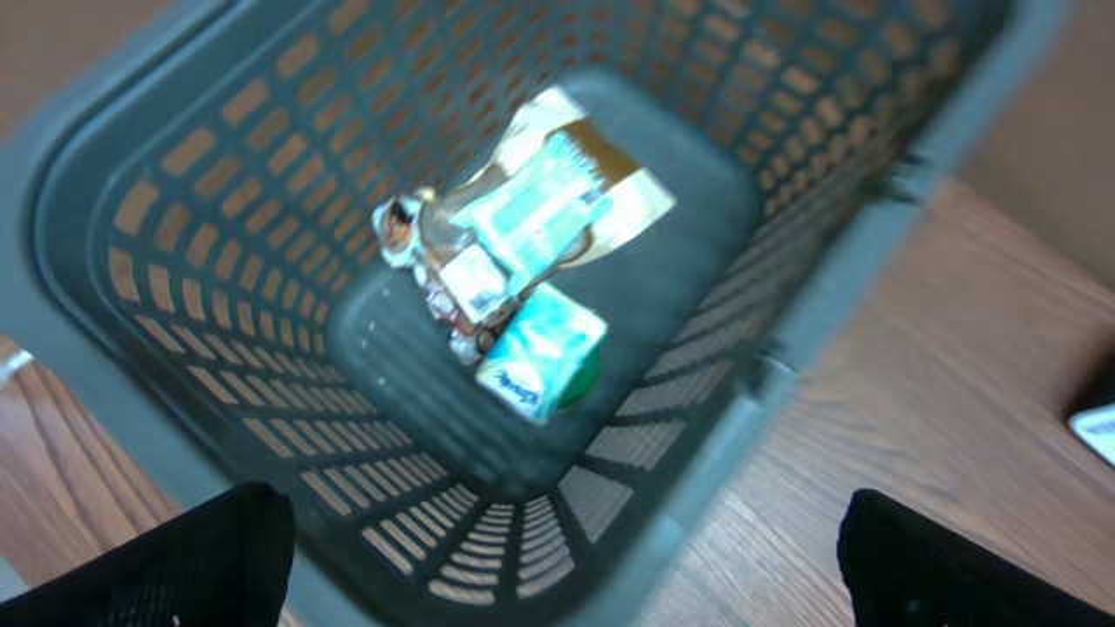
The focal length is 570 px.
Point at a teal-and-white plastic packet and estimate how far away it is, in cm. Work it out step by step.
Pixel: (554, 331)
Edge pixels: (507, 403), (574, 302)
Size in pixels = √((574 - 507)² + (403 - 302)²) = 121 px
True size ≈ 7.5 cm
Depth = focal length × true size / size in pixels = 570 × 7.5 / 121 = 35.3 cm
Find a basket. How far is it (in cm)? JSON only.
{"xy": [222, 319], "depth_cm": 32.3}
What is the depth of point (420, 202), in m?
0.461
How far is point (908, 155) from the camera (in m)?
0.233
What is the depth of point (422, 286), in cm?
44.4
